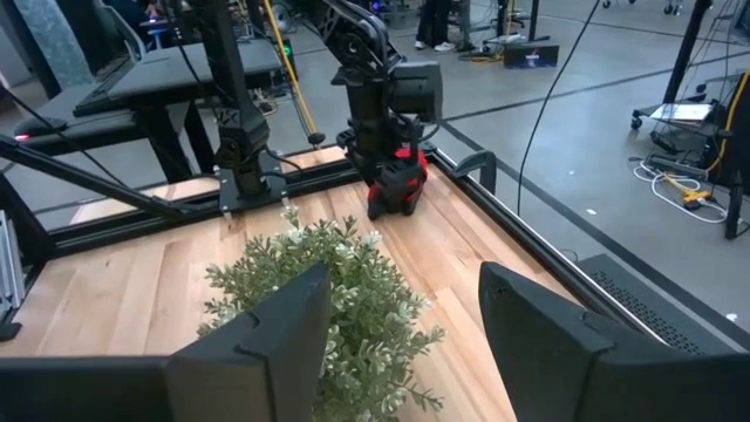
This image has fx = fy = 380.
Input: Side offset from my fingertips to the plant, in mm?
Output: left by 10
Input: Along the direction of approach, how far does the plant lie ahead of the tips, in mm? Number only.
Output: 104
